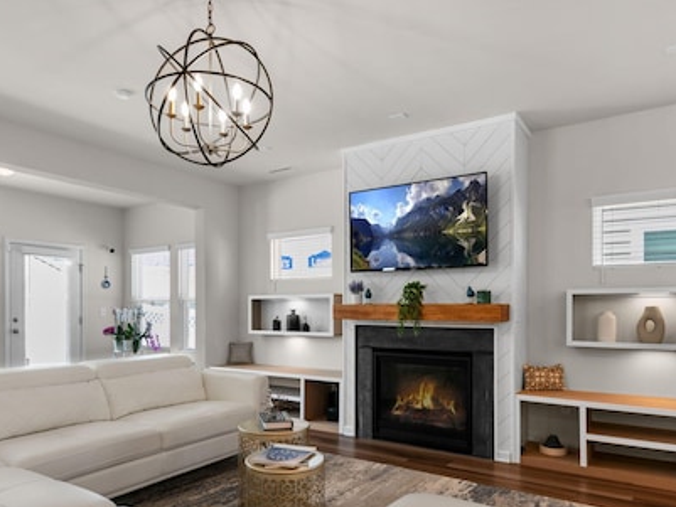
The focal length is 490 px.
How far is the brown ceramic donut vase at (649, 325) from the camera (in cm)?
378.3
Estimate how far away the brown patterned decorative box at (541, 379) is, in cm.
409.4
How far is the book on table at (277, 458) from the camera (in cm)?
249.8
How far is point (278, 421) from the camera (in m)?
2.963
